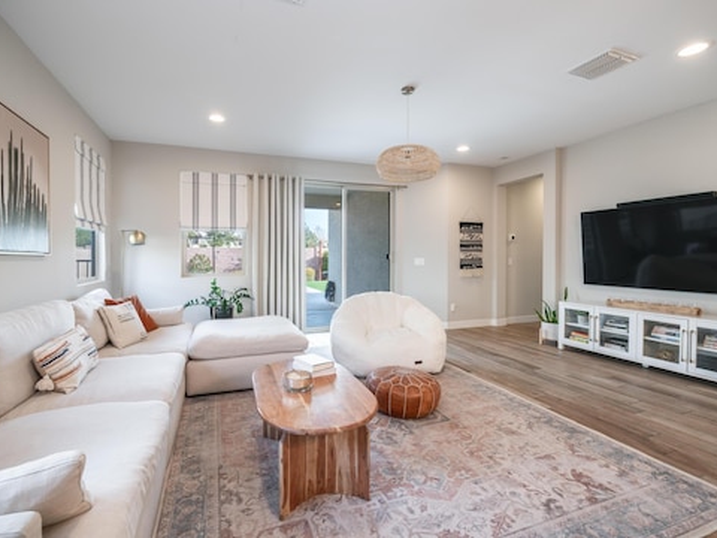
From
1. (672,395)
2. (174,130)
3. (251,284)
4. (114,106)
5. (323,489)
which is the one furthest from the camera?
(251,284)

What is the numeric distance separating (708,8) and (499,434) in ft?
9.86

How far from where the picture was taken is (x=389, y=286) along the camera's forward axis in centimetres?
605

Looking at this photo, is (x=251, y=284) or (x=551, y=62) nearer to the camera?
(x=551, y=62)

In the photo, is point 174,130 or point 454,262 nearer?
point 174,130

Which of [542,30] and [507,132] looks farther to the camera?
[507,132]

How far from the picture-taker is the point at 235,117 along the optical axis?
3.89 m

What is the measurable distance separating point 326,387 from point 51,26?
295 cm

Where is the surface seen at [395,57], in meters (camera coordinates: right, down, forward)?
(0.28, -1.63, 2.74)

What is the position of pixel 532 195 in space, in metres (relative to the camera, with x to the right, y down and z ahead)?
(3.18, -1.35, 6.44)

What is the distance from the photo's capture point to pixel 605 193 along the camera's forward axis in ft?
14.6

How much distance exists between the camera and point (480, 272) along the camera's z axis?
601 cm

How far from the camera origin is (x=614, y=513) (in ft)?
5.38

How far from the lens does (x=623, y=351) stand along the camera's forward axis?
154 inches

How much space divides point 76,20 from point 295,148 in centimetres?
281

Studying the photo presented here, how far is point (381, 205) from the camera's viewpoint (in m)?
6.02

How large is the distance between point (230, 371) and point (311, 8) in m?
2.78

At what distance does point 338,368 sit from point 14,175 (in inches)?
97.2

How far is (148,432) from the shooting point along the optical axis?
153cm

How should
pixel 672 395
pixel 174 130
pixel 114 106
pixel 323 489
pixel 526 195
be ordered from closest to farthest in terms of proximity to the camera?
pixel 323 489 < pixel 672 395 < pixel 114 106 < pixel 174 130 < pixel 526 195

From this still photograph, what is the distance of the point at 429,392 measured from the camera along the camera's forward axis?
8.44 ft

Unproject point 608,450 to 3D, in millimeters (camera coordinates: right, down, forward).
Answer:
(1537, 1114, 2159)

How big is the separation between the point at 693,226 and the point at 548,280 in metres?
1.84
